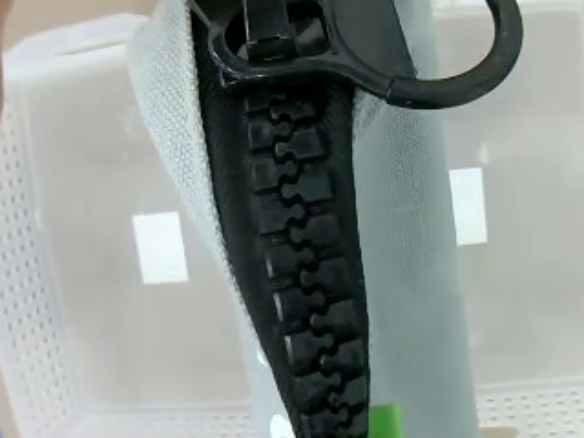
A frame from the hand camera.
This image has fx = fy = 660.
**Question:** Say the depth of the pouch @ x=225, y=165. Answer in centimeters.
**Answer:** 11.6 cm

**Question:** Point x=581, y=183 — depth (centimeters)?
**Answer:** 40.5 cm

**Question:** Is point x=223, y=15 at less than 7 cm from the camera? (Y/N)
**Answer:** N

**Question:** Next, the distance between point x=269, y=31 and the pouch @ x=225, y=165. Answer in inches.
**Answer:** 1.0 in

